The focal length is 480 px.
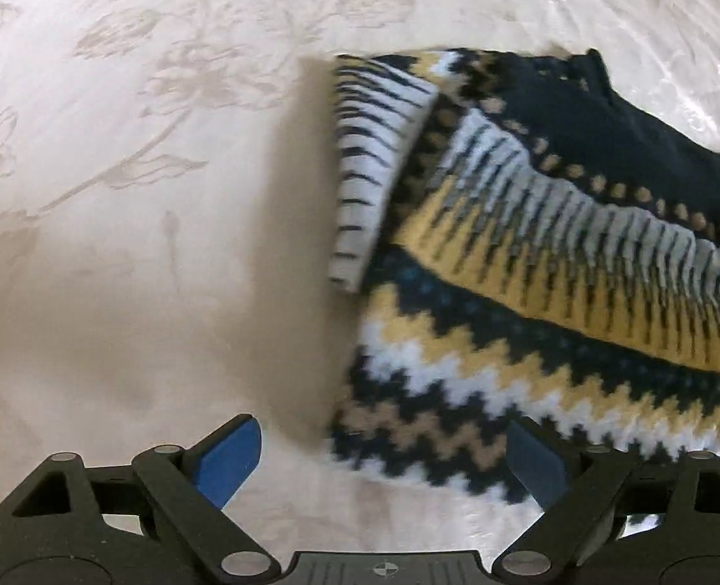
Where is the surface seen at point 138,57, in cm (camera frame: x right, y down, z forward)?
(-12.8, -13.7, 22.9)

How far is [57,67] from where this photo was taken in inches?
8.61

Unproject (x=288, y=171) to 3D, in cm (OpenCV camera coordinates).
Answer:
(-3.4, -5.7, 21.7)

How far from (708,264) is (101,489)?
304 mm

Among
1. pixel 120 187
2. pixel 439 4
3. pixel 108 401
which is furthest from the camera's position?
pixel 439 4

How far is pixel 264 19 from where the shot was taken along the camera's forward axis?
25.1 centimetres

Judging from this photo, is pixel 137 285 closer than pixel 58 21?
Yes

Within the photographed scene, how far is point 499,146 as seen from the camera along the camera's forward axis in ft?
0.76

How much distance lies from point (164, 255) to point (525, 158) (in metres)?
0.18

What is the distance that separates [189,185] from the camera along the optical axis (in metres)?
0.21

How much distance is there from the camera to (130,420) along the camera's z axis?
0.17 meters

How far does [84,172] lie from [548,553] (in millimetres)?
239

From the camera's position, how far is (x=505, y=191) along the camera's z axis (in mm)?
224

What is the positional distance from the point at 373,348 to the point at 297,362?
33mm

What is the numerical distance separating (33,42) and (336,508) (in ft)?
1.07

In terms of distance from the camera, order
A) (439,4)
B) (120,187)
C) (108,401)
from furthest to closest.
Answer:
(439,4)
(120,187)
(108,401)

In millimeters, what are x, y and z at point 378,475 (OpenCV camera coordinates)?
(7, 71, 176)

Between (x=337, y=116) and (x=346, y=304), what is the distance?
0.09 m

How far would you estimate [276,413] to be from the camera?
185mm

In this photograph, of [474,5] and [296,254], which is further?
[474,5]

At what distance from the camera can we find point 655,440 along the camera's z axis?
0.623 feet

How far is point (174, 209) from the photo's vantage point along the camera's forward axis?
8.03 inches

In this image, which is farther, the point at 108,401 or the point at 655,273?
the point at 655,273
